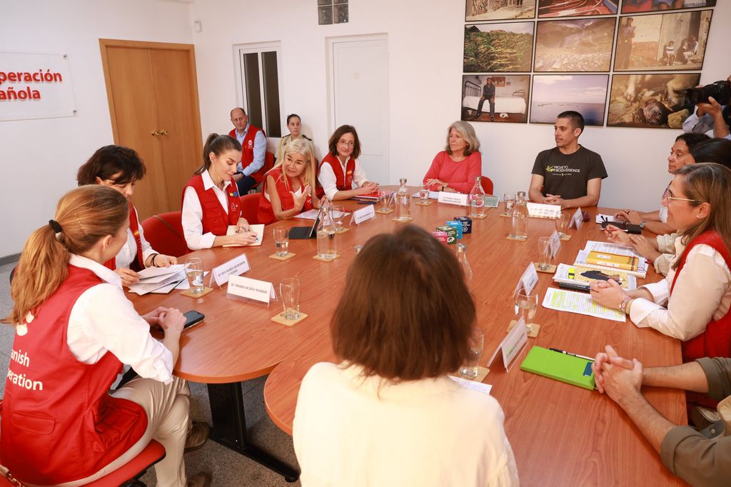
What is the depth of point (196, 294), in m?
2.035
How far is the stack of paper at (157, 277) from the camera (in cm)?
213.7
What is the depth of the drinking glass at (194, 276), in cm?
200.6
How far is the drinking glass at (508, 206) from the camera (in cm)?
331.1
